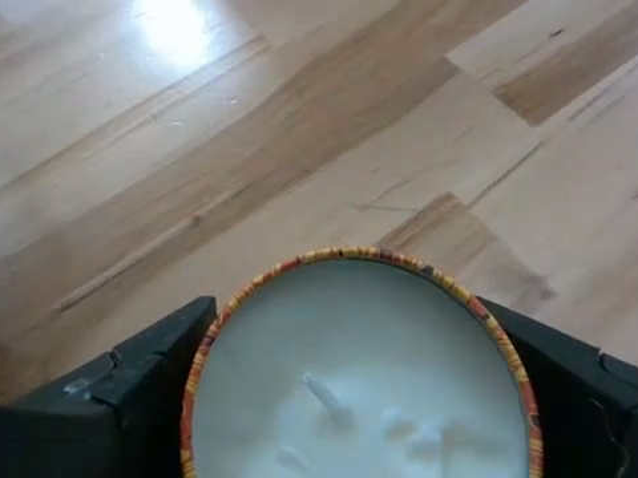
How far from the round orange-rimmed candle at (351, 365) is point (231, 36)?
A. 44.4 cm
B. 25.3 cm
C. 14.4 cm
C.
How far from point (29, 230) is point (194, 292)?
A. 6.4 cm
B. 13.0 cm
A.
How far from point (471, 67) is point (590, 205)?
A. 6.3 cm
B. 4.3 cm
A.
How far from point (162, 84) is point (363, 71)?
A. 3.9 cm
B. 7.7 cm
B.
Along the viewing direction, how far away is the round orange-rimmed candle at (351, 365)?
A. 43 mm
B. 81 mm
B.
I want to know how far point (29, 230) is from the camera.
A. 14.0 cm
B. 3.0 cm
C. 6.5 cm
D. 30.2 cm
A.
